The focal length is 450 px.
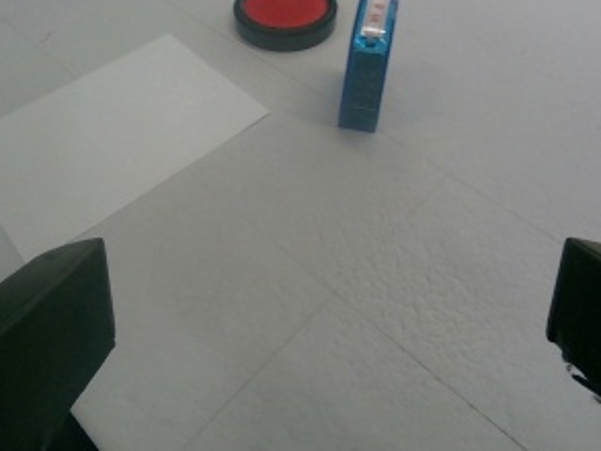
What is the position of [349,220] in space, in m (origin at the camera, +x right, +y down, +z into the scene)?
(0.024, -0.002, 0.218)

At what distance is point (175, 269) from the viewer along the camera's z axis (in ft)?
0.666

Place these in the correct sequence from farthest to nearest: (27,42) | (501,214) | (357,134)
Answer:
(27,42), (357,134), (501,214)

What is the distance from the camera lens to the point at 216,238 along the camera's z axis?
8.34 inches

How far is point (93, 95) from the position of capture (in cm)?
26.5

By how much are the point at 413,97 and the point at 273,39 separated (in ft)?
0.309

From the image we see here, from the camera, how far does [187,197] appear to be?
225 millimetres

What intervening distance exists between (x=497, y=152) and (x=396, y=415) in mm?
149

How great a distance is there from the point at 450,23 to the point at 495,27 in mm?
30

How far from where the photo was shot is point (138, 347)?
18.4 cm

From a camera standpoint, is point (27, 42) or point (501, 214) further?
point (27, 42)

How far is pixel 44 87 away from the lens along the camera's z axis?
26.9 cm

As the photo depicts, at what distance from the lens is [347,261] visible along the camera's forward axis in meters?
0.206

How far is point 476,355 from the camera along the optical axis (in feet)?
0.599

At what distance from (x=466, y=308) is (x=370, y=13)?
0.144 metres

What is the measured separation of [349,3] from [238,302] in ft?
0.773

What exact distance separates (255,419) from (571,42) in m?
0.302

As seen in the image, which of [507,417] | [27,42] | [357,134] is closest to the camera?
[507,417]

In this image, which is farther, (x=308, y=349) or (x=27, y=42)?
(x=27, y=42)

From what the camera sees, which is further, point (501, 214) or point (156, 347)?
point (501, 214)

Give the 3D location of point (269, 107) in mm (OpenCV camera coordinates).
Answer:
(-18, -69, 260)

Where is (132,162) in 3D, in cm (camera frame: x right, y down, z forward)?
(-9.1, -3.4, 23.7)

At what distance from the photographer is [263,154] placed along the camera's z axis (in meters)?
0.240
